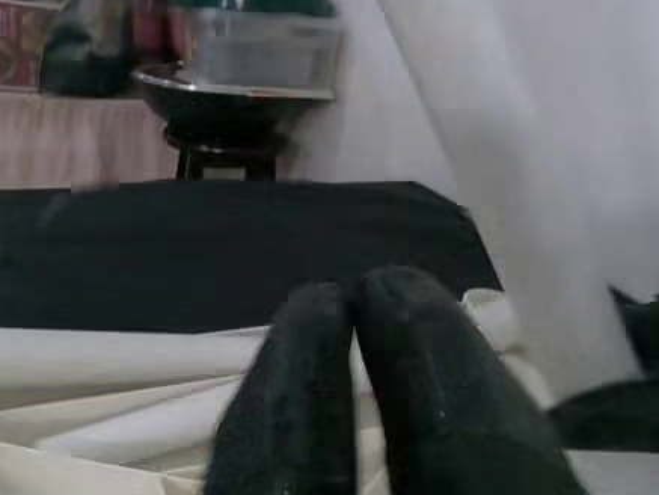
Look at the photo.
Seen from the camera, of pixel (159, 494) and pixel (8, 168) the further one is pixel (8, 168).
In the real scene, pixel (444, 362) and pixel (52, 62) are separated by 1348 mm, point to point.
Looking at pixel (52, 62) and pixel (3, 279), the camera sits closer to pixel (3, 279).
The camera is separated from pixel (444, 362) by 69 mm.
Pixel (159, 301) is at a depth of 497 mm.
The photo places pixel (317, 361) at a depth of 73 mm.
From pixel (159, 494) to pixel (159, 301) it is 225 mm.
